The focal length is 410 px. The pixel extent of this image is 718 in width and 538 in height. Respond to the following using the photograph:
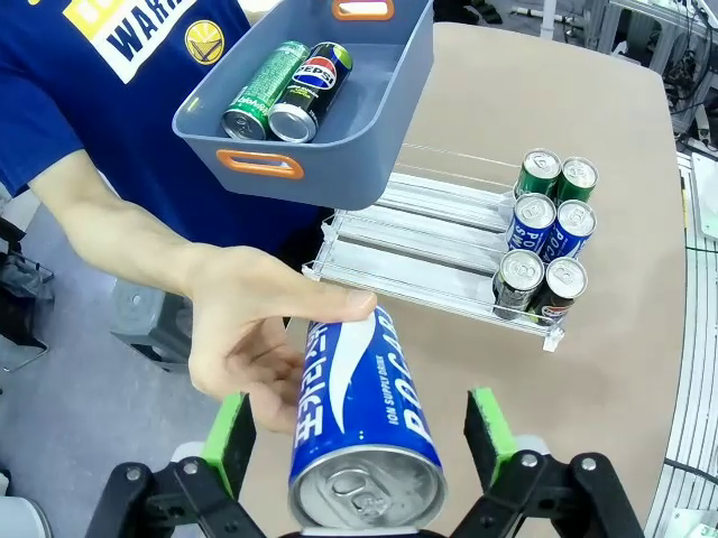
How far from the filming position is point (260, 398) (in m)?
0.233

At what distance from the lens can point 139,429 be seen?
1.448m

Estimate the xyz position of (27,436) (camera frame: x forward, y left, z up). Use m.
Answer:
(1.481, 1.756, -0.868)

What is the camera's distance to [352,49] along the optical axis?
1.466 feet

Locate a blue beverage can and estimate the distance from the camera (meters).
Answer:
[365,430], 0.137 meters

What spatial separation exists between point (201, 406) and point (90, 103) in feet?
4.516

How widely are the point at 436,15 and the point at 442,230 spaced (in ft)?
6.956

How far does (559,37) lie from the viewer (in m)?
2.094

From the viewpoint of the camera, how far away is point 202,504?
85 mm

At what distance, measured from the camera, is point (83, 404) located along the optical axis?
152.8 cm

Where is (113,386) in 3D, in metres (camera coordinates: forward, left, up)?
(1.548, 1.114, -0.515)

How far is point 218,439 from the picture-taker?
11.2 cm

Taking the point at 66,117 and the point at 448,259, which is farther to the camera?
the point at 448,259

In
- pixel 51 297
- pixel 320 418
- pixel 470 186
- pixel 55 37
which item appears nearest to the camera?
pixel 320 418

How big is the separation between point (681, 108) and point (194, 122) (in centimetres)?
218.3

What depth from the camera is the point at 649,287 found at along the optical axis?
0.518 m

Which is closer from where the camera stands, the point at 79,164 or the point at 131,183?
the point at 79,164

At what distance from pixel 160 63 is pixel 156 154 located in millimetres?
112
